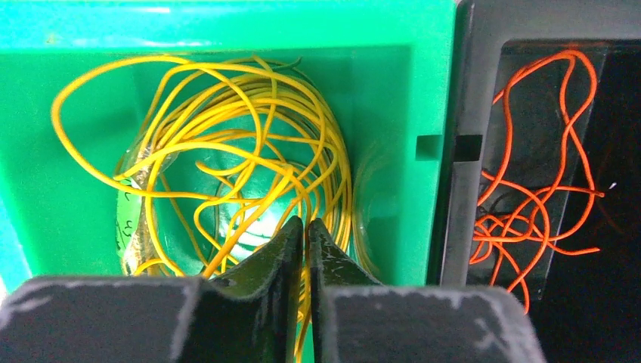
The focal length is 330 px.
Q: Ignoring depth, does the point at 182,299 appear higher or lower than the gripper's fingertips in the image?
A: Lower
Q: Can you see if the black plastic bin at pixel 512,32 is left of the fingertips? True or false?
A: False
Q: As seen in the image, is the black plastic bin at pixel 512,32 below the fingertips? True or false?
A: False
